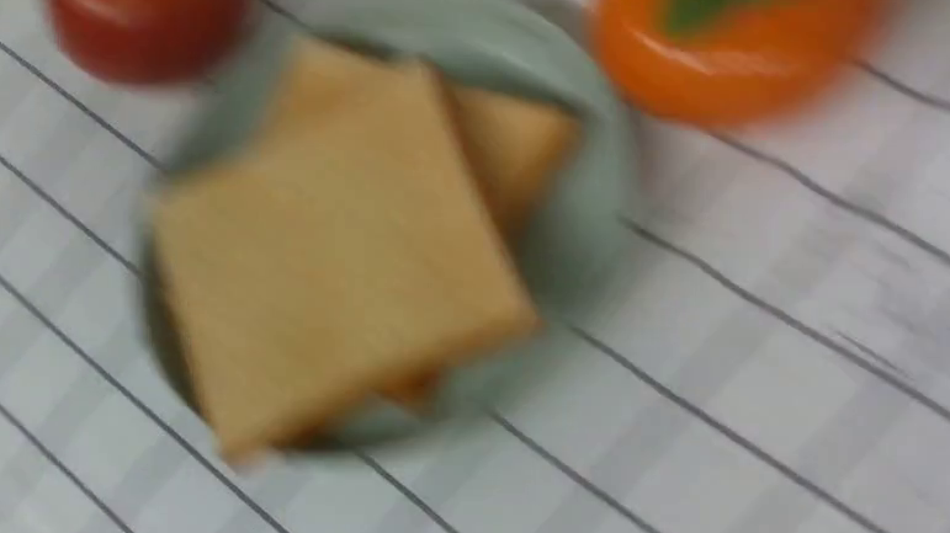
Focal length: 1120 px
Prompt: Could you tell me the width of the toast at pixel (335, 264)?
Response: Approx. 119 millimetres

Prompt: Is the orange persimmon at pixel (734, 17) nearer to the camera than the toast at pixel (335, 264), or the other way round?
Response: The orange persimmon

Prompt: What's the z-distance of the pale green plate from the camera?
Response: Approx. 405 millimetres

